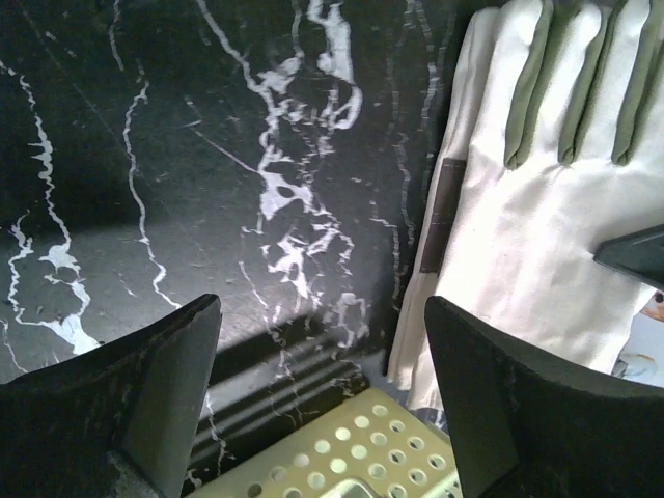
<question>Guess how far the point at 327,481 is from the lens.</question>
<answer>8.4 in</answer>
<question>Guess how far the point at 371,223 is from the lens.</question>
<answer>9.0 in</answer>
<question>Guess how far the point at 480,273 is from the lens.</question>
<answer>10.2 in</answer>
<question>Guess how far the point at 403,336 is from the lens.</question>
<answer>10.5 in</answer>
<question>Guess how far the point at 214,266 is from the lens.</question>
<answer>7.1 in</answer>
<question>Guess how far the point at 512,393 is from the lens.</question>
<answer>3.2 in</answer>
